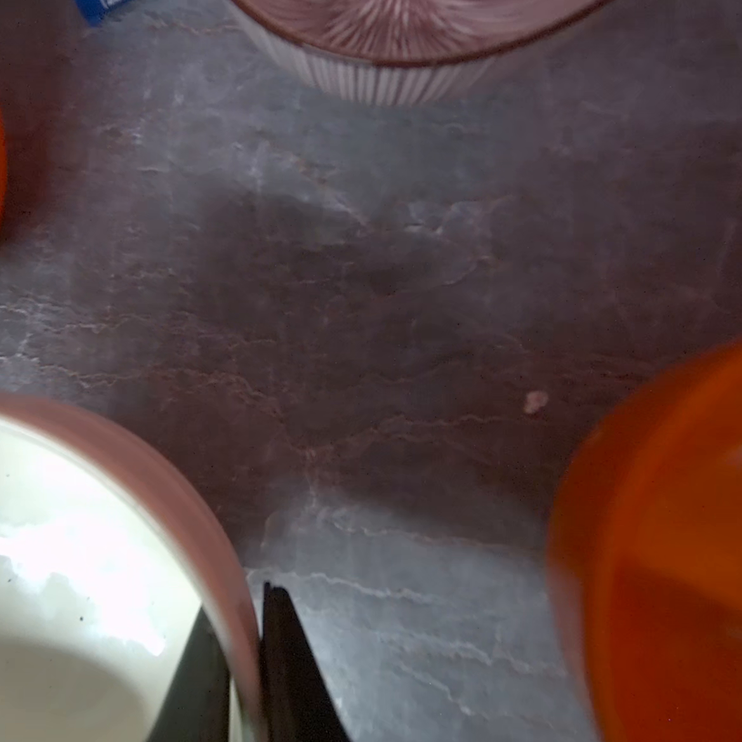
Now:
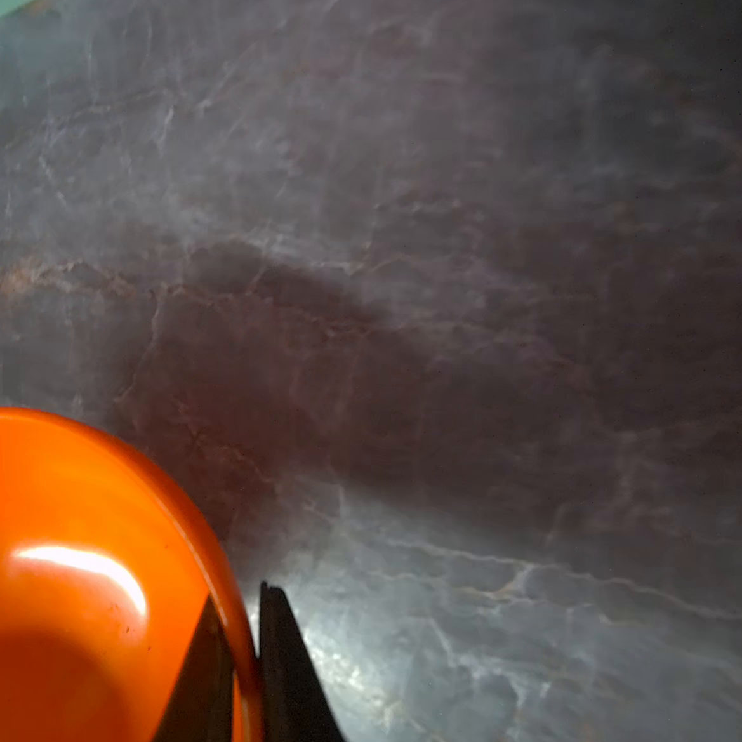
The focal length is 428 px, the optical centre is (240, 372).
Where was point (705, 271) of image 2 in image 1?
[351, 314]
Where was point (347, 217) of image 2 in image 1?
[91, 285]
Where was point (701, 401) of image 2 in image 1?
[359, 419]
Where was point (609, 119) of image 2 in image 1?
[274, 198]
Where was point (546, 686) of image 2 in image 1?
hidden
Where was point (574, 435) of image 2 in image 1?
[273, 456]
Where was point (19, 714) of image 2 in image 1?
out of view
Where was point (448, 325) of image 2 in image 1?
[174, 372]
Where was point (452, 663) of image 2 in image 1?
hidden
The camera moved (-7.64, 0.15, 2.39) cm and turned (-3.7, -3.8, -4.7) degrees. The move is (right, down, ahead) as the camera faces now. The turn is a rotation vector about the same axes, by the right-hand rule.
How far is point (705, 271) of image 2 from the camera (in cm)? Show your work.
Same point in image 1: (351, 314)
Lens distortion: small
Corrected for the turn = (351, 314) rotated by (3.7, 3.8, 4.7) degrees = (389, 295)
Disparity in x = 389 - 705 = -316 px
Pixels from centre = 389 - 240 = 149 px
Depth = (focal length * move right - pixels from centre * move ahead) / disparity = (428 * (-7.64) - 149 * 2.39) / (-316) = (-3269.92 - 356.11) / (-316) = -3626.03 / (-316) = 11.5 cm
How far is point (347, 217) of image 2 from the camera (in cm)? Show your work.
Same point in image 1: (91, 285)
Lens distortion: small, but non-square pixels can throw off triangulation
Depth by eye: about 13.7 cm
